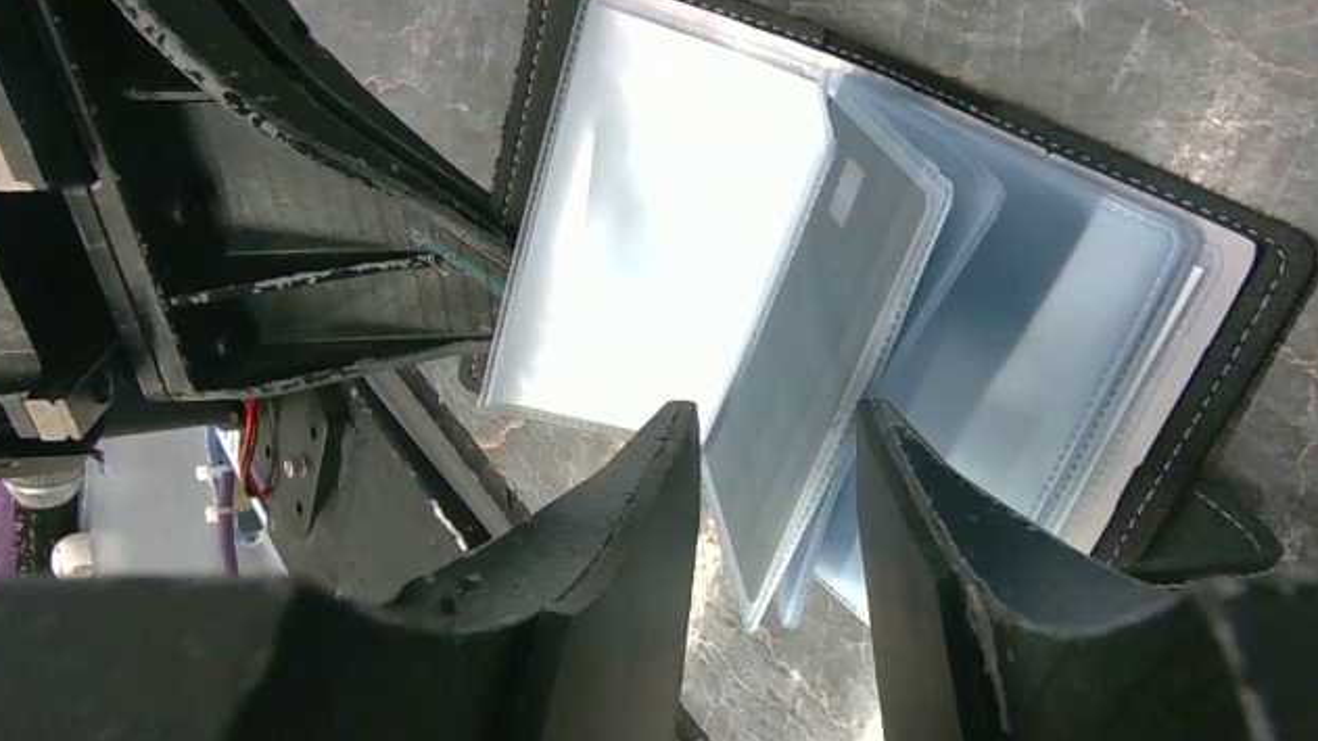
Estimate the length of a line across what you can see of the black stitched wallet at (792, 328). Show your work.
Physical size ≈ 13.7 cm
Edge pixels: (516, 237), (1201, 463)
Apparent size = √((1201 - 516)² + (463 - 237)²) = 721 px
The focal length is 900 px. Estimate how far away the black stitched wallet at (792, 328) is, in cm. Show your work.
Depth = focal length · physical size / apparent size = 900 · 13.7 / 721 = 17.1 cm
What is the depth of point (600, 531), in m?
0.089
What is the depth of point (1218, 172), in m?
0.141
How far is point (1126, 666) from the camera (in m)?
0.038
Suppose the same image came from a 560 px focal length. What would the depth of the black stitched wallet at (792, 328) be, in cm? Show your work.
Depth = focal length · physical size / apparent size = 560 · 13.7 / 721 = 10.6 cm
